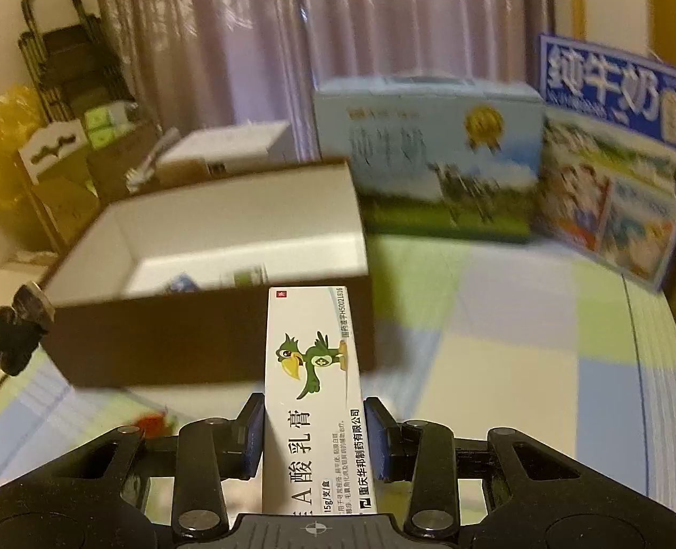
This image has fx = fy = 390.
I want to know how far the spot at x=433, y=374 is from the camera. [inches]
Depth: 14.0 inches.
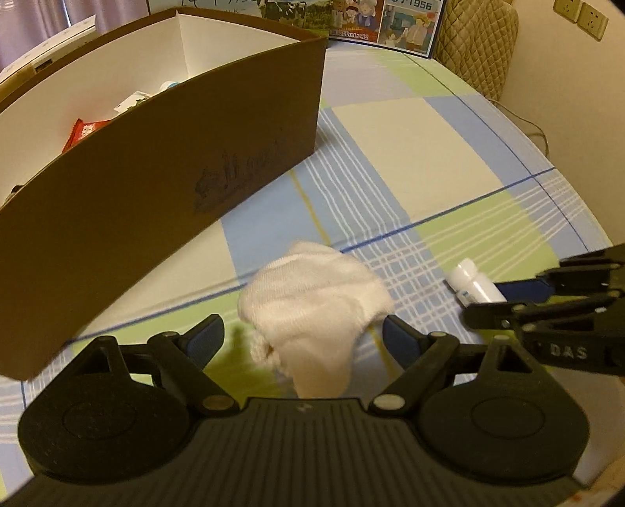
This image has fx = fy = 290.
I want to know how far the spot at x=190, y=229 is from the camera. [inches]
Depth: 8.1 inches.
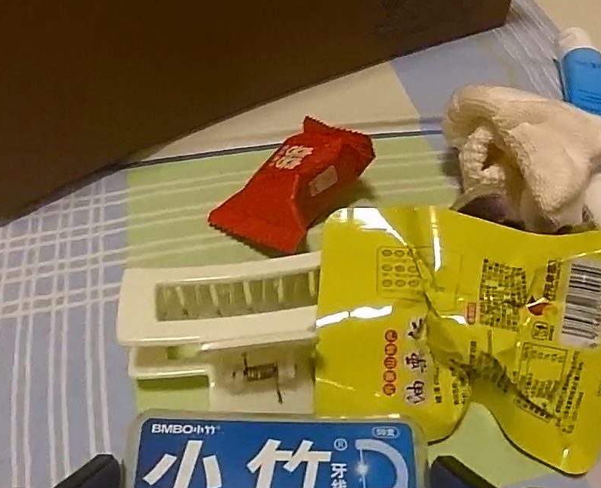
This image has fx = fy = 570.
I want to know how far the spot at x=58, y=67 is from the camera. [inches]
Depth: 8.1 inches.
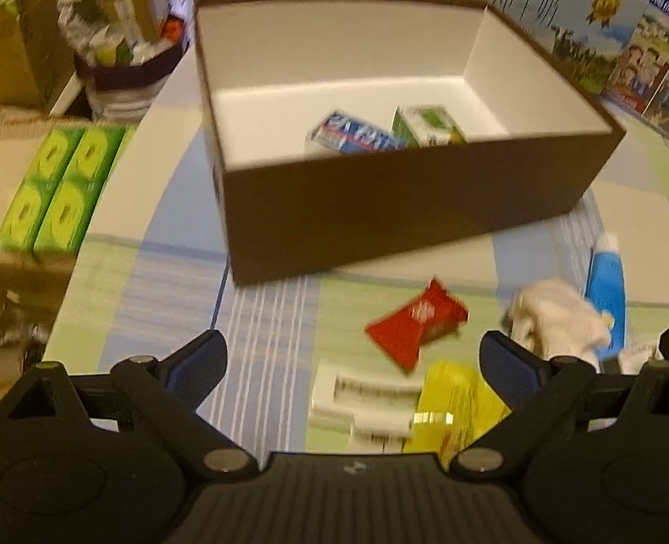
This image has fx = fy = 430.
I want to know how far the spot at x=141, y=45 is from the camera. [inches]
Depth: 33.3 inches.
